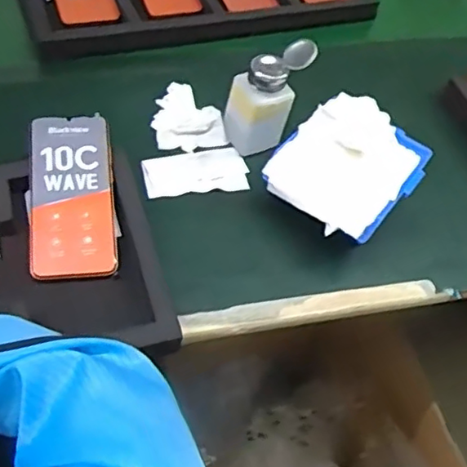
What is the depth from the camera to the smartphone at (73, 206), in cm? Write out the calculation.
Opposite edges: (64, 117), (75, 278)
Physical size across the line of sight ≈ 15.3 cm
Size in the image = √((75 - 64)² + (278 - 117)²) = 161 px
Focal length ≈ 590 px
Distance = focal length × physical size / size in the image = 590 × 15.3 / 161 = 56.1 cm
